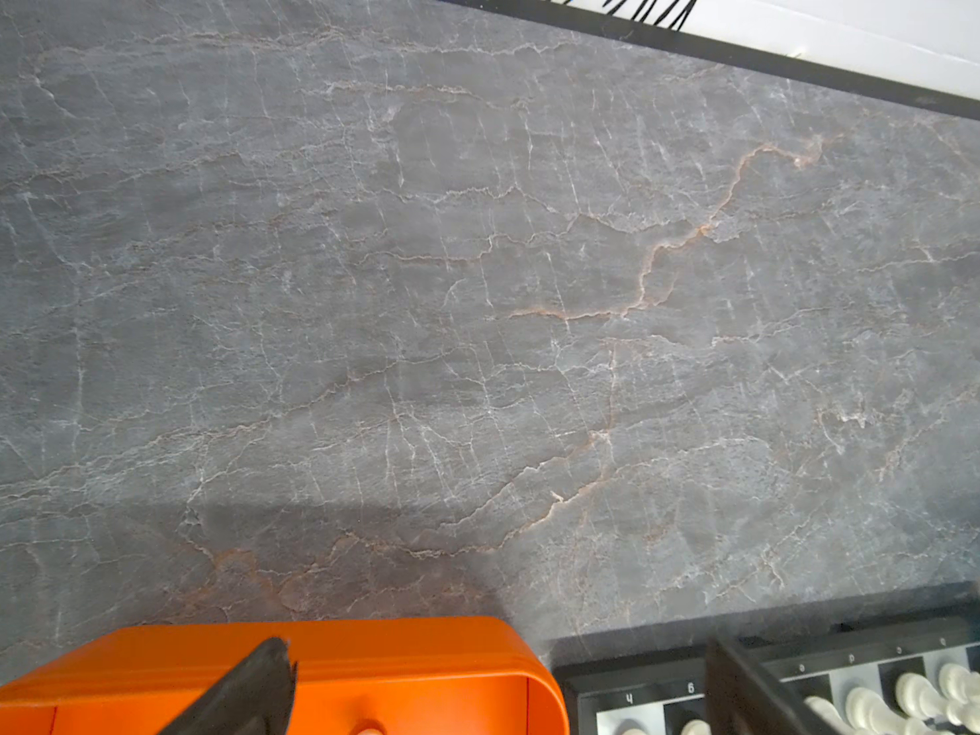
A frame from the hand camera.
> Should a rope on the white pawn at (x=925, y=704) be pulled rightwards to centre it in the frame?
no
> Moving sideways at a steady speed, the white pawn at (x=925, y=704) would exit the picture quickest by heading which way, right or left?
right
